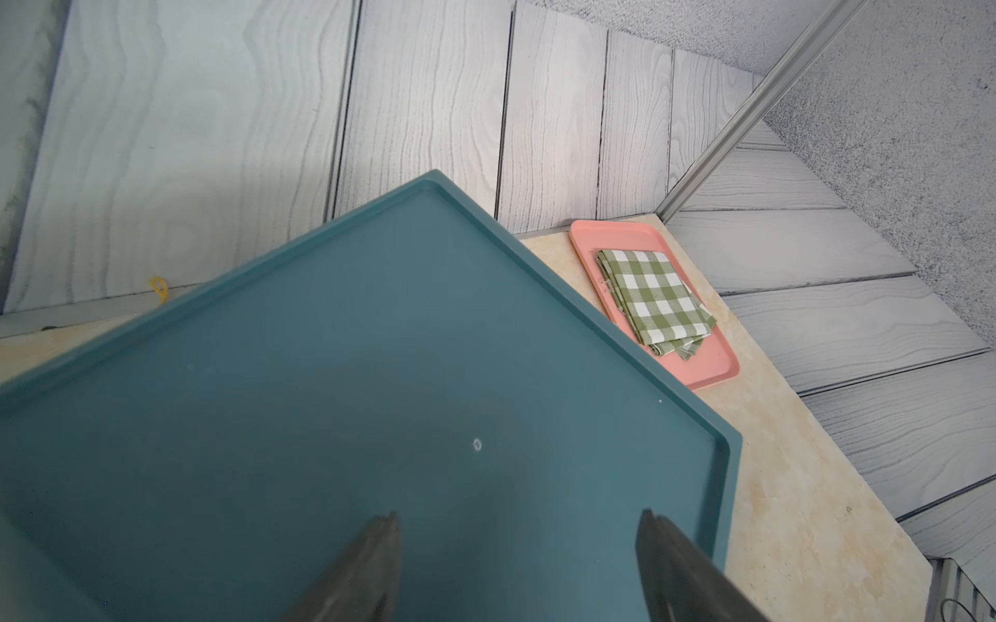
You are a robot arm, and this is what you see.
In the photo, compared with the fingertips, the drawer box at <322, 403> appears higher.
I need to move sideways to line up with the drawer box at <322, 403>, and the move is 6 centimeters to the left.
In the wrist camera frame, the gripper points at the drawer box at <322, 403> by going up.
